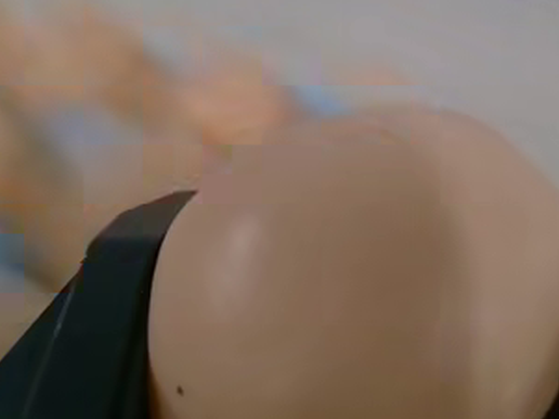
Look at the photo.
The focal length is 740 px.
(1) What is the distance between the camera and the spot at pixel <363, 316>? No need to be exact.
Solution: ~6 cm
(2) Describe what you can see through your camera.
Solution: A smooth, rounded tan object fills much of the view beside a dark gripper finger, with blurry tan, orange and blue shapes behind it on a pale background.
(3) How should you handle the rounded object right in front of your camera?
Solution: Grip it gently and evenly, since its smooth curved surface could slip and it may be fragile.
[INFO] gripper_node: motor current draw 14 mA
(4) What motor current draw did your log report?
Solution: The log reported a motor current draw of 14 mA.
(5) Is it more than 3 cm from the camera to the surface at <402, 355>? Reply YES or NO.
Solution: YES
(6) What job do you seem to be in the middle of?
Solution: Possibly gripping a smooth, rounded object
